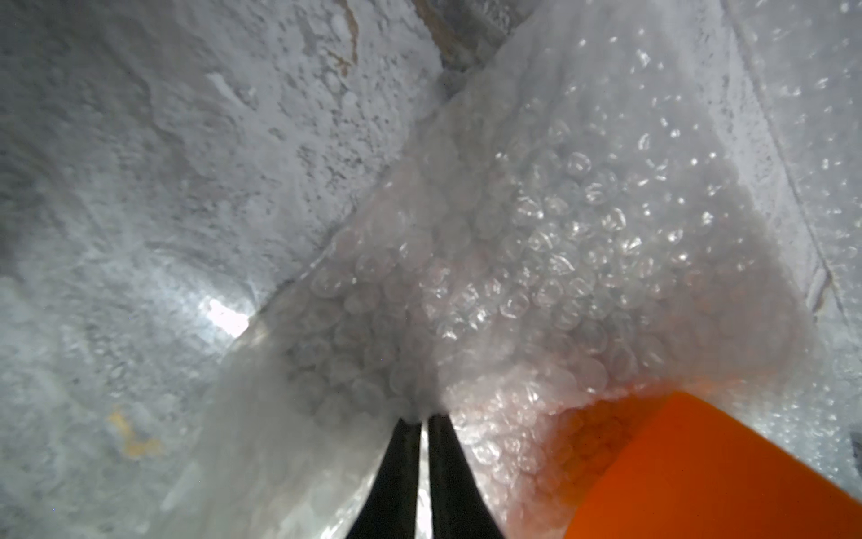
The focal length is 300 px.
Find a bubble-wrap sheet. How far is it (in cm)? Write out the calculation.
Location: (597, 186)
Opposite edges: (189, 466), (739, 186)
Span in pixels = √((739 − 189)² + (466 − 186)²) = 617 px
True span ≈ 19.1 cm
Depth = focal length × true span / span in pixels = 300 × 19.1 / 617 = 9.3 cm
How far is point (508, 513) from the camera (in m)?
0.108
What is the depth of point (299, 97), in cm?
7.1
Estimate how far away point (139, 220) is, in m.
0.068
